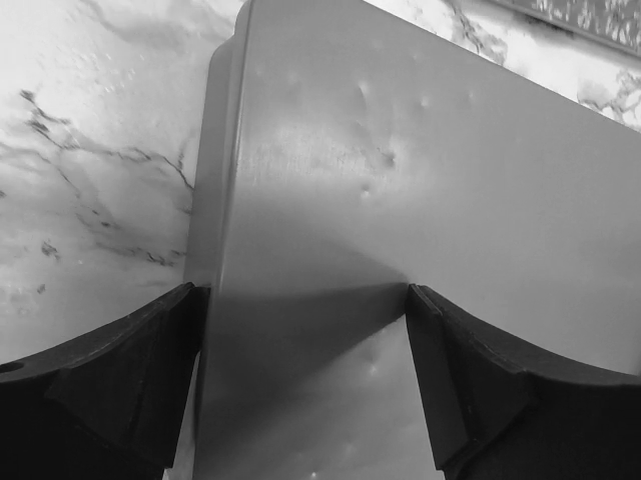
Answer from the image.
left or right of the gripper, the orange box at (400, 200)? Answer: right
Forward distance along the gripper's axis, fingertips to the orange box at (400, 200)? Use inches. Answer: 1 inch
